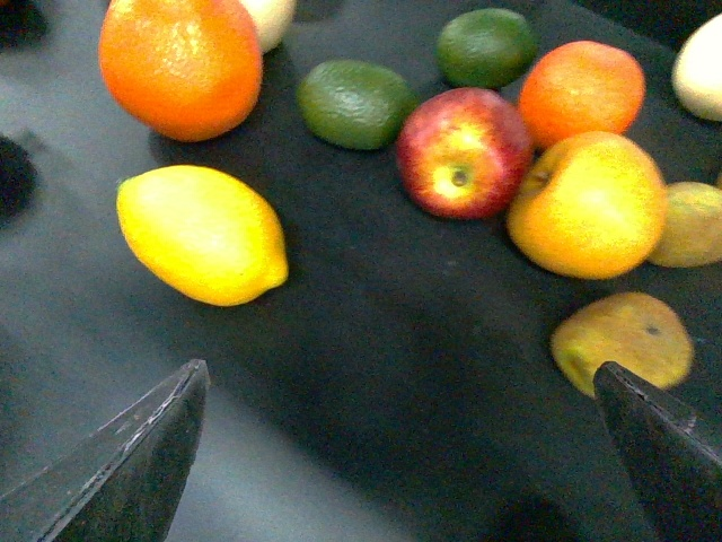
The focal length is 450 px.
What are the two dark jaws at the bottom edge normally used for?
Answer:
Gripping and picking up objects
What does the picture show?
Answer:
Assorted fruits and other produce, or replicas of them, are scattered on a dark surface in front of a gripper's two dark jaws.
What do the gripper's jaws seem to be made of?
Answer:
Dark plastic or rubber
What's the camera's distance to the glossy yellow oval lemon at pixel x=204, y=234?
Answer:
20.4 cm
